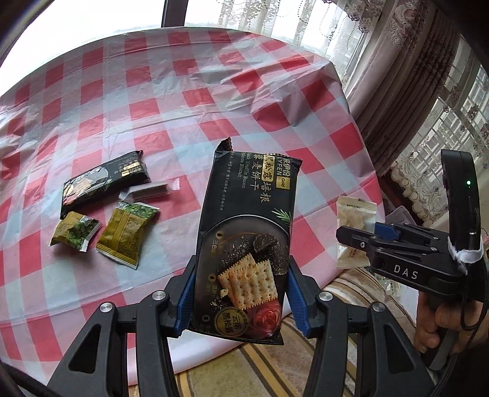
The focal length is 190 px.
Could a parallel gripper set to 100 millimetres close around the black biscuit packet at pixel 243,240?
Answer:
yes
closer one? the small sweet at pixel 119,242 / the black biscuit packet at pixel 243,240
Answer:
The black biscuit packet, I think.
